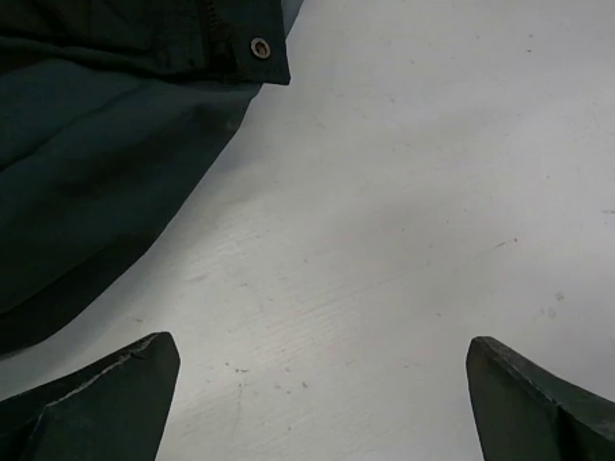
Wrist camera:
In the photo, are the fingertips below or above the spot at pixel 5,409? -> Above
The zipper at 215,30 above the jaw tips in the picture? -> Yes
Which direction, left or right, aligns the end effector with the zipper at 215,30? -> Left
